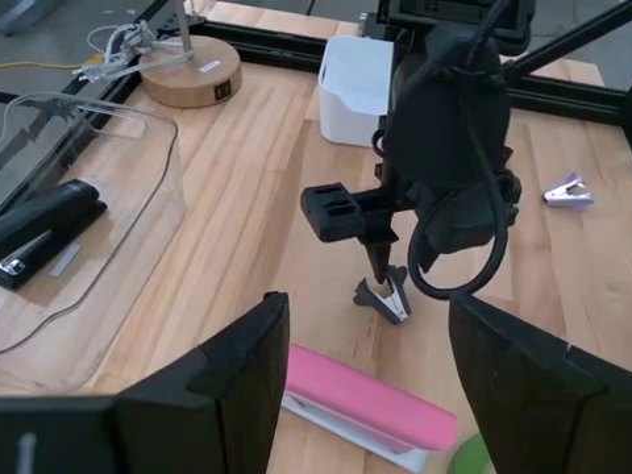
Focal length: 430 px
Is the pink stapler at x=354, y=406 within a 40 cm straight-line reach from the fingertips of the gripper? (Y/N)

Y

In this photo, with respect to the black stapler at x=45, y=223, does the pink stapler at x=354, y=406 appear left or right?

right

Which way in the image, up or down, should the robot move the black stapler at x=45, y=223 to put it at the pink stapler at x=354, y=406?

down

